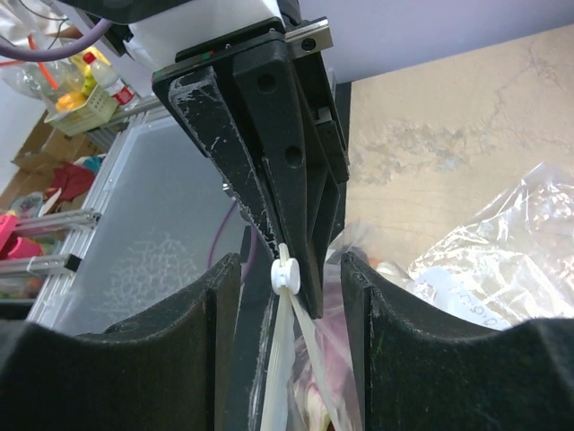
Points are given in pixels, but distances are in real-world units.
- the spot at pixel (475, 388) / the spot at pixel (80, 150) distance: 2202mm
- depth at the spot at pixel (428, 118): 551mm
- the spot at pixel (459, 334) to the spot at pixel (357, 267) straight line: 58mm
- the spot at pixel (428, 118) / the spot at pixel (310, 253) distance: 462mm
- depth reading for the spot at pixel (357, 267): 121mm
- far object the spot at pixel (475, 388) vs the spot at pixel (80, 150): The spot at pixel (80, 150)
